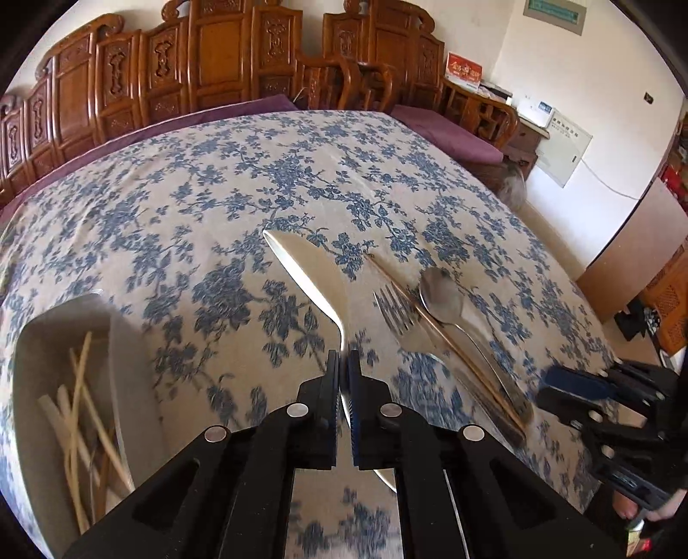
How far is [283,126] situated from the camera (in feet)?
1.356

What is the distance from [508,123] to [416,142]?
0.841 m

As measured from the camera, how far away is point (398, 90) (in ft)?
1.895

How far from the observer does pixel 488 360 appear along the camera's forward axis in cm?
19.3

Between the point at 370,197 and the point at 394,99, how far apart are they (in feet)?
1.773

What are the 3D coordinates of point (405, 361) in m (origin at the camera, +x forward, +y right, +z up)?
(0.185, 0.045, -0.050)

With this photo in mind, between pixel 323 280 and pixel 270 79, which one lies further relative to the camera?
pixel 270 79

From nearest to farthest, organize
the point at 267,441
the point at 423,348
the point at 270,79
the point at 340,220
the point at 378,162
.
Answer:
the point at 267,441 < the point at 423,348 < the point at 340,220 < the point at 378,162 < the point at 270,79

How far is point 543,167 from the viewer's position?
3.815 ft

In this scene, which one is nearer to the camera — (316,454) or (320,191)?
(316,454)

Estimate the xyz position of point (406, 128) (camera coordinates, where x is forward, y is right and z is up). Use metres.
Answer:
(0.503, 0.141, 0.370)

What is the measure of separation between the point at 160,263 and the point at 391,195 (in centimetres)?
27.0

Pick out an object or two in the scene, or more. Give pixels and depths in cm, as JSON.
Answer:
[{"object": "tablecloth", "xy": [215, 194], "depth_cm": 26.6}, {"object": "large spoon", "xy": [310, 275], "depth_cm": 12.4}, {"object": "white holder", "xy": [129, 387], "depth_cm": 13.3}]

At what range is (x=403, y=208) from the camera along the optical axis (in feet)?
0.971

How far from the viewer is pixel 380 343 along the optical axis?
7.48 inches

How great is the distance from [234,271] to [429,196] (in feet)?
0.865

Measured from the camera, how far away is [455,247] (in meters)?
0.270

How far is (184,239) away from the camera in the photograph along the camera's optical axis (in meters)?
0.219
